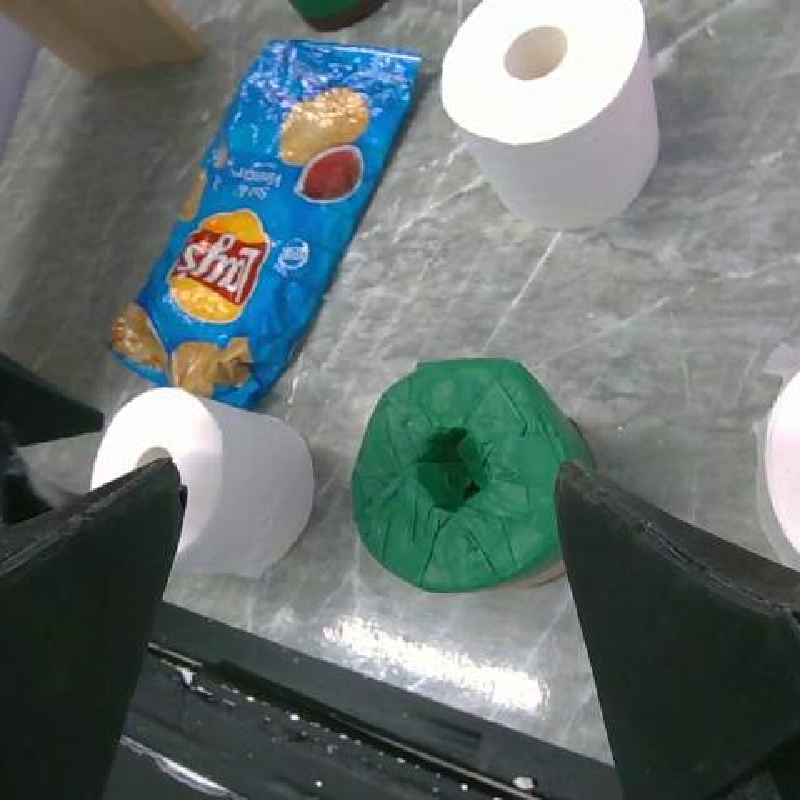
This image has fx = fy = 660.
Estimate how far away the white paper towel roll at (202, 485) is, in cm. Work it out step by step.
Physical span ≈ 14.6 cm
Endpoints: (97, 454), (308, 517)
Span in pixels = √((308 − 97)² + (517 − 454)²) = 220 px
Distance from the camera = focal length × physical span ÷ span in pixels = 660 × 14.6 ÷ 220 = 43.8 cm
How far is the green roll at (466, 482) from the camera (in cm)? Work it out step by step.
Physical span ≈ 11.3 cm
Endpoints: (432, 590), (507, 360)
Span in pixels = √((507 − 432)² + (590 − 360)²) = 242 px
Distance from the camera = focal length × physical span ÷ span in pixels = 660 × 11.3 ÷ 242 = 30.8 cm
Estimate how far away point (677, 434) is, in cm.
37.1
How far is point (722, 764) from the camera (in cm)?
7.6
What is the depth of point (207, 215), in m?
0.55
